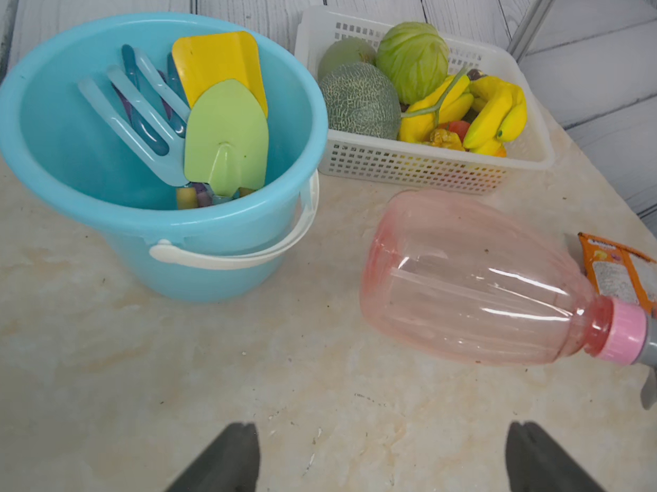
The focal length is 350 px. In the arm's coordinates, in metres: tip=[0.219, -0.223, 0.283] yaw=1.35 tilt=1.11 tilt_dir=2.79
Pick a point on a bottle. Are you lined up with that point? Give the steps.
Bottle: pixel (474, 289)
Where the gripper would land if it went straight down: (290, 476)
Error right in the picture ≈ 0.059 m
Error up in the picture ≈ 0.061 m
Picture right, in the arm's axes = (cos(yaw), sin(yaw)) = (cos(1.35), sin(1.35)) = (0.219, 0.976)
Picture up, in the arm's axes = (-sin(yaw), cos(yaw)) = (-0.976, 0.219)
Move = error right × picture right + error up × picture up = 0.059 × (0.219, 0.976) + 0.061 × (-0.976, 0.219) = (-0.047, 0.071) m
Goal = tip + move = (0.219, -0.223) + (-0.047, 0.071) = (0.172, -0.152) m
Length of the move = √((-0.047)² + 0.071²) = 0.085 m
Lined up (within 0.02 m)? 0.085 ≥ 0.02, so no
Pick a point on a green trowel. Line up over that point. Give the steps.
Green trowel: pixel (228, 127)
Where the gripper would land if it went straight down: (290, 476)
Error right in the picture ≈ -0.096 m
Error up in the picture ≈ 0.237 m
Picture right, in the arm's axes = (cos(yaw), sin(yaw)) = (cos(1.35), sin(1.35)) = (0.219, 0.976)
Picture up, in the arm's axes = (-sin(yaw), cos(yaw)) = (-0.976, 0.219)
Move = error right × picture right + error up × picture up = -0.096 × (0.219, 0.976) + 0.237 × (-0.976, 0.219) = (-0.252, -0.042) m
Goal = tip + move = (0.219, -0.223) + (-0.252, -0.042) = (-0.033, -0.265) m
Length of the move = √((-0.252)² + (-0.042)²) = 0.255 m
Lined up before moving (within 0.02 m)? 0.255 ≥ 0.02, so no
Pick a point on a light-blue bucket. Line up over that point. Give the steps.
Light-blue bucket: pixel (203, 254)
Where the gripper would land if it went straight down: (290, 476)
Error right in the picture ≈ -0.082 m
Error up in the picture ≈ 0.107 m
Picture right, in the arm's axes = (cos(yaw), sin(yaw)) = (cos(1.35), sin(1.35)) = (0.219, 0.976)
Picture up, in the arm's axes = (-sin(yaw), cos(yaw)) = (-0.976, 0.219)
Move = error right × picture right + error up × picture up = -0.082 × (0.219, 0.976) + 0.107 × (-0.976, 0.219) = (-0.122, -0.057) m
Goal = tip + move = (0.219, -0.223) + (-0.122, -0.057) = (0.097, -0.280) m
Length of the move = √((-0.122)² + (-0.057)²) = 0.135 m
Lined up before moving (within 0.02 m)? 0.135 ≥ 0.02, so no
